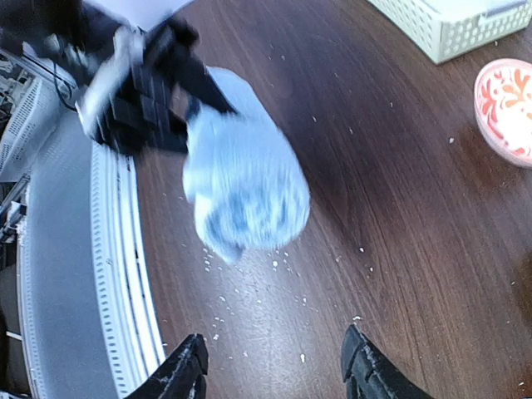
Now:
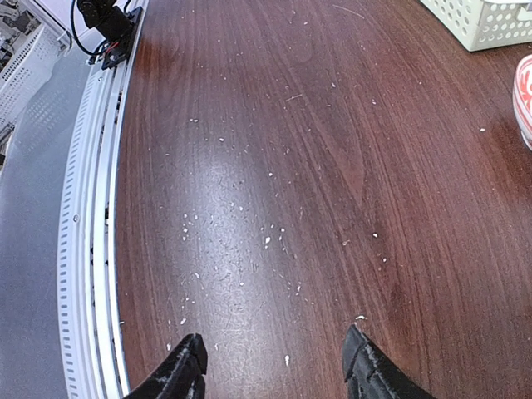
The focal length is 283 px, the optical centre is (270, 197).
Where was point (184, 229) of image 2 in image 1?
[206, 261]
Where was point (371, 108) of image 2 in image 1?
[348, 136]
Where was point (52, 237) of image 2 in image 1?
[89, 279]
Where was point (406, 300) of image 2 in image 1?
[392, 300]
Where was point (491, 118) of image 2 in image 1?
[460, 127]
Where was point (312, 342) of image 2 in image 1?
[320, 341]
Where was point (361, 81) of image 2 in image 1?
[338, 111]
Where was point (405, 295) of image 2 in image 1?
[391, 296]
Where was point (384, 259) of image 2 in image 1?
[371, 269]
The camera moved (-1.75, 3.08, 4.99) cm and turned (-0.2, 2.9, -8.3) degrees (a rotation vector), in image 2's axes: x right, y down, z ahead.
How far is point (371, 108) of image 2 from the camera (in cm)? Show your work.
Same point in image 1: (348, 136)
Lens distortion: too large to triangulate
Depth by eye: about 25.3 cm
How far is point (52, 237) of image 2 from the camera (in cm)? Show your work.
Same point in image 1: (89, 279)
Lens distortion: too large to triangulate
Depth by eye: about 33.4 cm
